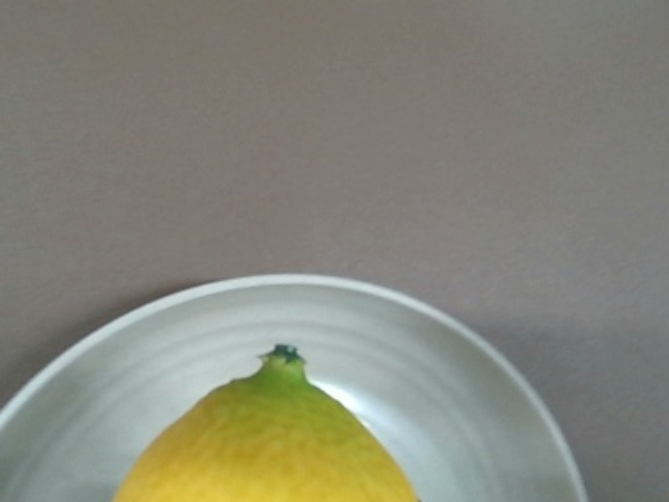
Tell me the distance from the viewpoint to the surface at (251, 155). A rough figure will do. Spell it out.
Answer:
eight inches
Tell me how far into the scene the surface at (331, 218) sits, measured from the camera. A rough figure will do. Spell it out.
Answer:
eight inches
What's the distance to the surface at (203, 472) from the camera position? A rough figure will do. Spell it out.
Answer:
four inches
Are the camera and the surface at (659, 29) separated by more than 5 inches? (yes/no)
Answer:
yes
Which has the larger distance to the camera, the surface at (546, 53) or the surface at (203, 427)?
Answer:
the surface at (546, 53)
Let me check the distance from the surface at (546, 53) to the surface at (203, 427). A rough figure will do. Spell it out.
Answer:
eight inches
